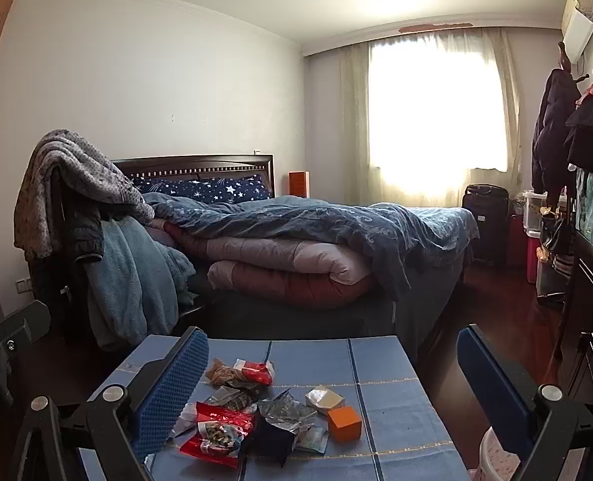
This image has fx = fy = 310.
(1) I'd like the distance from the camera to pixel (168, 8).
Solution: 1998 millimetres
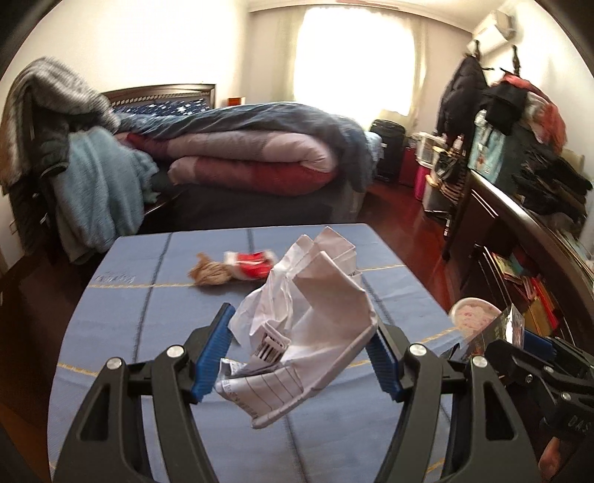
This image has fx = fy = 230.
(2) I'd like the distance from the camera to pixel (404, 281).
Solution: 355 millimetres
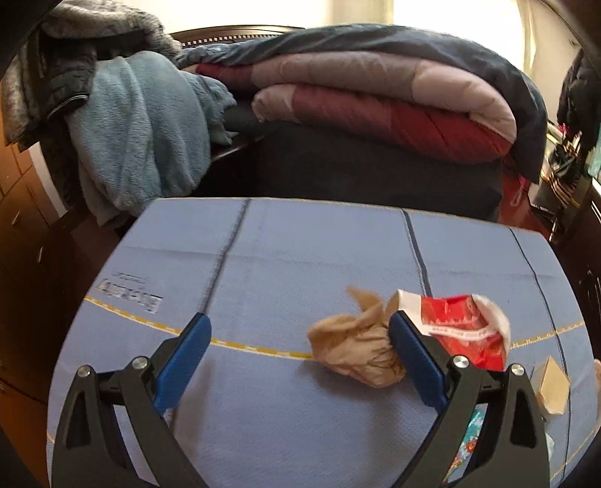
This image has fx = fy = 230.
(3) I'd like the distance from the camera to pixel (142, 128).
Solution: 280 millimetres
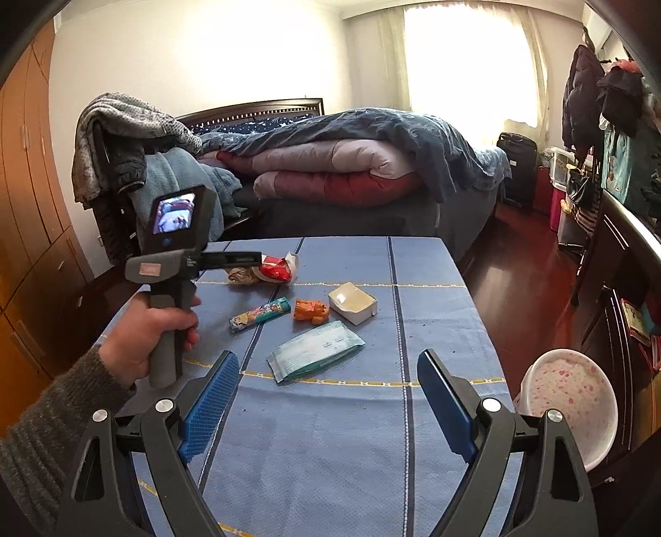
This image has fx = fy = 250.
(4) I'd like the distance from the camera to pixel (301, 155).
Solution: 633 millimetres
